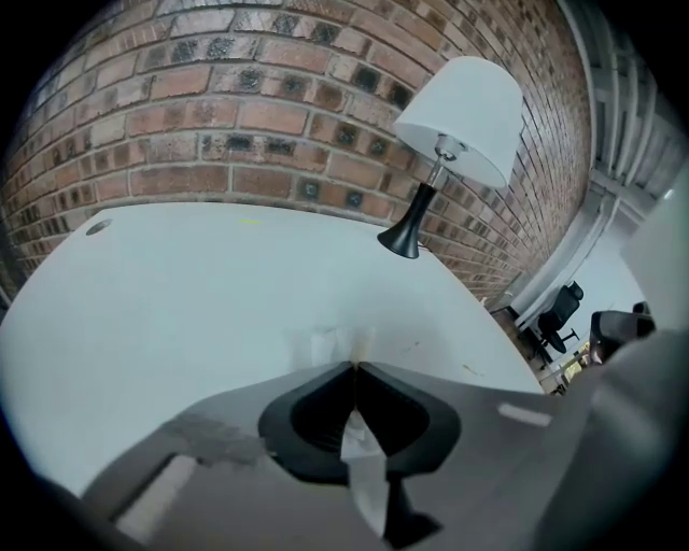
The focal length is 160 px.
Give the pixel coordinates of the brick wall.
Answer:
[214, 109]

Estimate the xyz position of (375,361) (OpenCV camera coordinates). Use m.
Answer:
(0.023, 0.069, 0.131)

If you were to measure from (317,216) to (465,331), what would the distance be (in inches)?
13.00

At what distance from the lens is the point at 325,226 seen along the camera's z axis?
0.973 feet

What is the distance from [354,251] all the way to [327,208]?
150 millimetres

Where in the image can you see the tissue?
[332, 345]

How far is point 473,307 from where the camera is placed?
0.823 feet

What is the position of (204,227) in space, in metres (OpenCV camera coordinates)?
(-0.210, -0.077, 0.185)

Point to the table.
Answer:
(194, 290)

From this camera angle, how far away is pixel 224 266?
15.0 centimetres

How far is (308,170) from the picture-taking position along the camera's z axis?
0.275 m

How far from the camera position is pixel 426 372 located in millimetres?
130

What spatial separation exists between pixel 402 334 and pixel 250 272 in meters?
0.169

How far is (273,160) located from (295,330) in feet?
0.984

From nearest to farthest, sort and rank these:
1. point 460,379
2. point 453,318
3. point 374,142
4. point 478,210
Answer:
point 460,379 < point 453,318 < point 374,142 < point 478,210

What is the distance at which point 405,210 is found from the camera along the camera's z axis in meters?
0.400

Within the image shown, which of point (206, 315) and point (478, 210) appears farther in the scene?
point (478, 210)

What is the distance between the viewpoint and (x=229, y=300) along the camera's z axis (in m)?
0.125

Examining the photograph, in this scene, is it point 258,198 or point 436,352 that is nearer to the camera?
point 436,352

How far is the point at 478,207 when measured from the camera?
18.16 inches

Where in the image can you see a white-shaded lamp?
[458,117]
